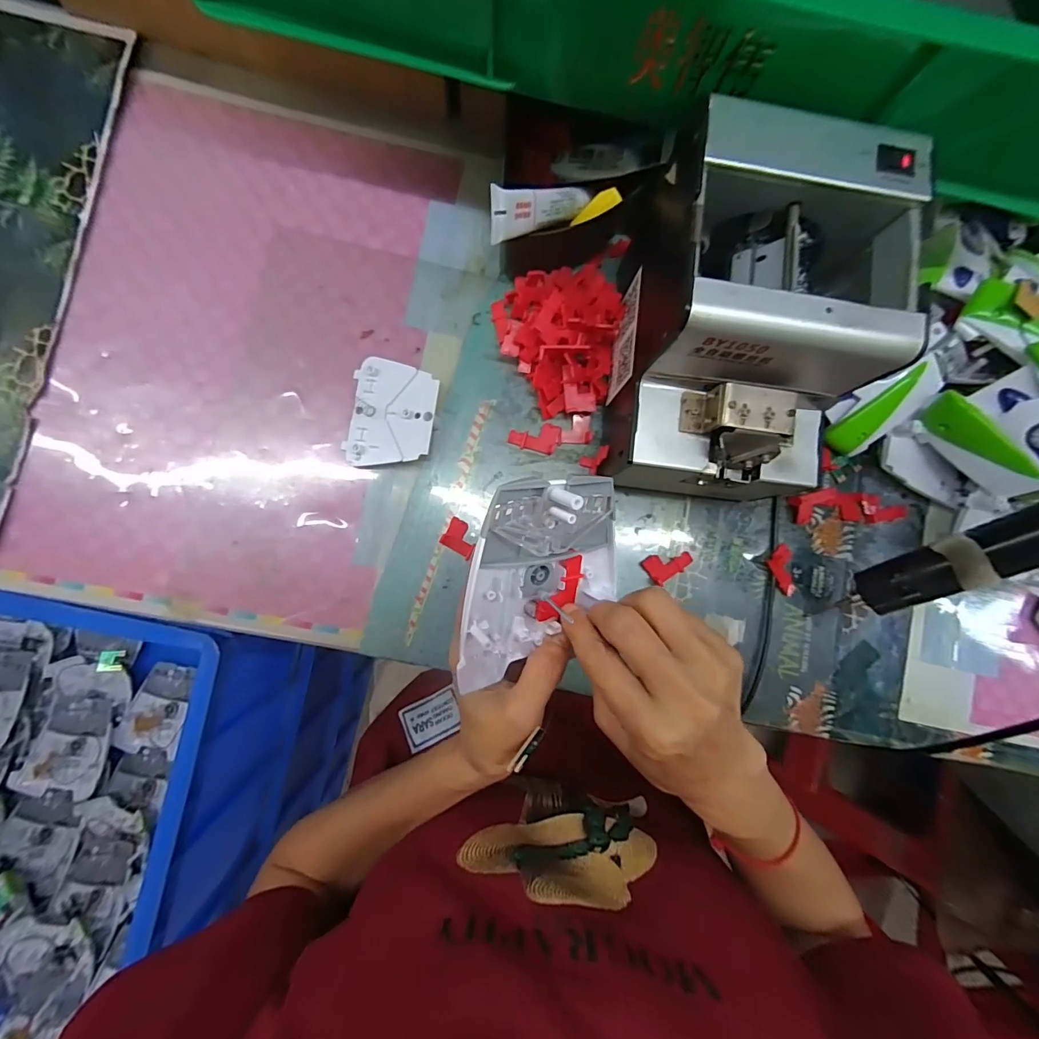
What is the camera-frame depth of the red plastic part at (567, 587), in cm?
23.8
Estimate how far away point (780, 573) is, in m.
0.349
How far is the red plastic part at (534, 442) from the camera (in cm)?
34.4
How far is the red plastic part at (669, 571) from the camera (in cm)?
34.4
